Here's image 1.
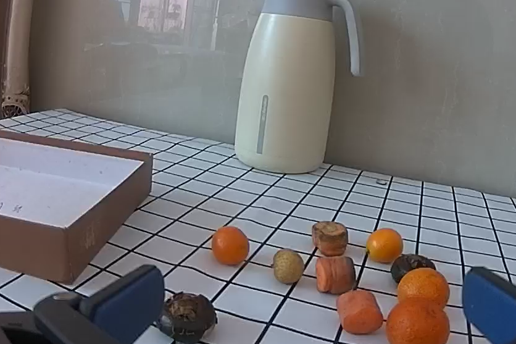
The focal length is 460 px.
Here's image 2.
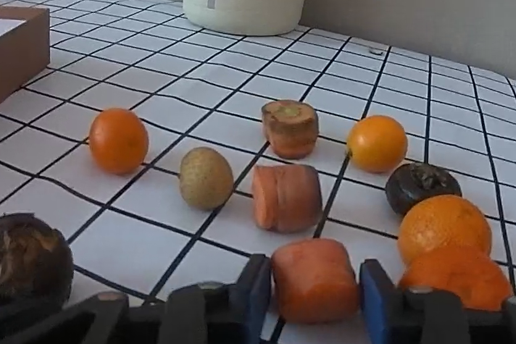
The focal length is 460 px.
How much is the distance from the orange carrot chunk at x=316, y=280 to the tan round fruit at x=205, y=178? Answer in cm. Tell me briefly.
Roughly 8.6 centimeters in a straight line.
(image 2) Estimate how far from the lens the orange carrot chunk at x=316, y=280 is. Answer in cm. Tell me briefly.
I'd estimate 13.5 centimeters.
